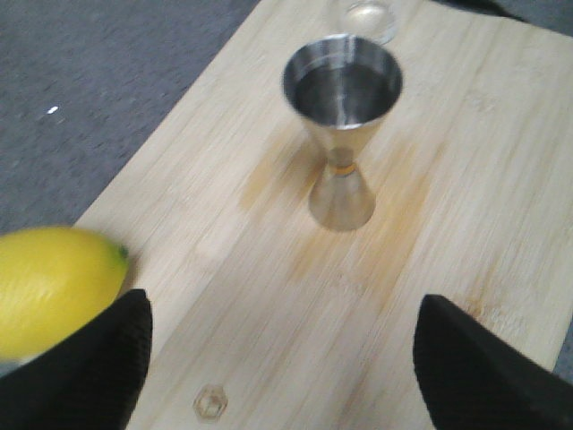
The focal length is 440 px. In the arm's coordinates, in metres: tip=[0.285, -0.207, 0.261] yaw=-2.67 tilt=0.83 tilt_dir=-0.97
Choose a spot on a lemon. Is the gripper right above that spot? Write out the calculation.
Lemon: at (63, 273)
Going straight down, the gripper lands at: (310, 370)
Offset right in the picture ≈ -0.112 m
Offset up in the picture ≈ 0.036 m
Picture right, in the arm's axes = (cos(yaw), sin(yaw)) = (cos(-2.67), sin(-2.67)) = (-0.891, -0.454)
Picture up, in the arm's axes = (-sin(yaw), cos(yaw)) = (0.454, -0.891)
Move = offset right × picture right + offset up × picture up = -0.112 × (-0.891, -0.454) + 0.036 × (0.454, -0.891) = (0.116, 0.019) m
Target = tip + move = (0.285, -0.207) + (0.116, 0.019) = (0.401, -0.188) m
Length of the move = √(0.116² + 0.019²) = 0.118 m
Lined up (within 0.02 m)? 0.118 ≥ 0.02, so no
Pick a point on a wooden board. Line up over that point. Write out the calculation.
Wooden board: at (289, 313)
Going straight down, the gripper lands at: (310, 370)
Offset right in the picture ≈ -0.011 m
Offset up in the picture ≈ 0.029 m
Picture right, in the arm's axes = (cos(yaw), sin(yaw)) = (cos(-2.67), sin(-2.67)) = (-0.891, -0.454)
Picture up, in the arm's axes = (-sin(yaw), cos(yaw)) = (0.454, -0.891)
Move = offset right × picture right + offset up × picture up = -0.011 × (-0.891, -0.454) + 0.029 × (0.454, -0.891) = (0.023, -0.021) m
Target = tip + move = (0.285, -0.207) + (0.023, -0.021) = (0.308, -0.228) m
Length of the move = √(0.023² + (-0.021)²) = 0.031 m
Lined up before the move (within 0.02 m)? 0.031 ≥ 0.02, so no
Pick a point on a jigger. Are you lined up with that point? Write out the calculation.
Jigger: at (341, 80)
Going straight down, the gripper lands at: (310, 370)
Offset right in the picture ≈ 0.019 m
Offset up in the picture ≈ 0.110 m
Picture right, in the arm's axes = (cos(yaw), sin(yaw)) = (cos(-2.67), sin(-2.67)) = (-0.891, -0.454)
Picture up, in the arm's axes = (-sin(yaw), cos(yaw)) = (0.454, -0.891)
Move = offset right × picture right + offset up × picture up = 0.019 × (-0.891, -0.454) + 0.110 × (0.454, -0.891) = (0.033, -0.107) m
Target = tip + move = (0.285, -0.207) + (0.033, -0.107) = (0.318, -0.314) m
Length of the move = √(0.033² + (-0.107)²) = 0.112 m
Lined up (within 0.02 m)? 0.112 ≥ 0.02, so no
